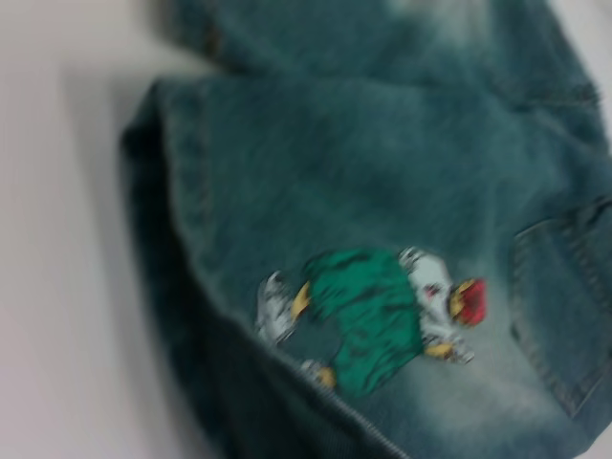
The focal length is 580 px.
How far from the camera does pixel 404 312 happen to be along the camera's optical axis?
24.4 cm

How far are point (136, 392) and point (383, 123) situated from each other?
15.5 centimetres

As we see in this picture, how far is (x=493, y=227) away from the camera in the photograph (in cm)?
32.3

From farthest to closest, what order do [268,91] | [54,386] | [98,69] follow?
[268,91], [98,69], [54,386]

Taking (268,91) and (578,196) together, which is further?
(578,196)

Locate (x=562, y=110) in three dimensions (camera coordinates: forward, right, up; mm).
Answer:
(427, 191, 89)

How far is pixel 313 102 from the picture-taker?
0.223 m

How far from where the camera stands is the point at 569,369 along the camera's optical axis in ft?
1.233

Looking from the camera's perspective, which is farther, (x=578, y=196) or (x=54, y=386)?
(x=578, y=196)

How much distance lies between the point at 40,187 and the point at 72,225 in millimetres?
13

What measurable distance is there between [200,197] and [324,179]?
65mm

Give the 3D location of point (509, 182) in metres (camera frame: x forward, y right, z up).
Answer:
(0.322, 0.115, 0.028)

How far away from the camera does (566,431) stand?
338mm

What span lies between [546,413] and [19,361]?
0.930 feet

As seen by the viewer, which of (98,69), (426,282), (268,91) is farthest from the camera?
(426,282)

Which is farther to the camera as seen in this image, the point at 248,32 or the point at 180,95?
the point at 248,32

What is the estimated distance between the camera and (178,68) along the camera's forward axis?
0.198 m

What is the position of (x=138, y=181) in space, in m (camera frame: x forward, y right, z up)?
(0.177, -0.049, 0.015)

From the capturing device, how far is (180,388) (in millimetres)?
172

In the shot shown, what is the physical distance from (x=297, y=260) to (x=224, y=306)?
1.66 inches

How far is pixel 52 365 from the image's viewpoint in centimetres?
14.7

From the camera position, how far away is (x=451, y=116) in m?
0.301

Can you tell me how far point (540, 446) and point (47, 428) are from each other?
26.6 centimetres
